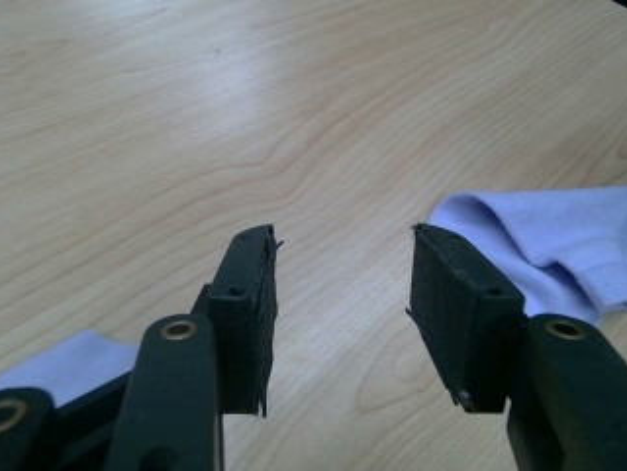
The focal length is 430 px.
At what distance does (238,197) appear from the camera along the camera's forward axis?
20.6cm

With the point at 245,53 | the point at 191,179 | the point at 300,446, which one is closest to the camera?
the point at 300,446

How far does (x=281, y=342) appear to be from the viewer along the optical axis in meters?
0.168

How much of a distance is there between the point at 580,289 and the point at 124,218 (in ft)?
0.682

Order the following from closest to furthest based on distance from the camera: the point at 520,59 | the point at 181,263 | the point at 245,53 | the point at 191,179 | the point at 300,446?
1. the point at 300,446
2. the point at 181,263
3. the point at 191,179
4. the point at 245,53
5. the point at 520,59

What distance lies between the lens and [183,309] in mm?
171

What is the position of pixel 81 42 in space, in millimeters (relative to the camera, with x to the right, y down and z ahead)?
(-147, -123, 263)

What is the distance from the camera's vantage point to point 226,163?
0.715 feet

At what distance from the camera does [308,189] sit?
0.701 feet

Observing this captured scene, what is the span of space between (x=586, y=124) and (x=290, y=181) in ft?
0.618

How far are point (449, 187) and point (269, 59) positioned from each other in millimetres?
140

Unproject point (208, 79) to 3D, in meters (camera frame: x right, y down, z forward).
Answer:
(-0.064, -0.094, 0.255)

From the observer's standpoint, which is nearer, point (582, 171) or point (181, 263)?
point (181, 263)

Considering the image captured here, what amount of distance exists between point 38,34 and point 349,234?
240 millimetres

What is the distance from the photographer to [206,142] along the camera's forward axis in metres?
0.225

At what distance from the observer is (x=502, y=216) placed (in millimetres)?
195

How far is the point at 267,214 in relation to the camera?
0.202 meters

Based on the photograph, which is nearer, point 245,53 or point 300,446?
point 300,446

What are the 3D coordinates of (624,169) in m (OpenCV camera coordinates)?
(0.174, -0.037, 0.242)

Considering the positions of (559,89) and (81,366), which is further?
(559,89)

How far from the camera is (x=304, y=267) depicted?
18.8 centimetres

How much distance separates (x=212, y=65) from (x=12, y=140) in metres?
0.119
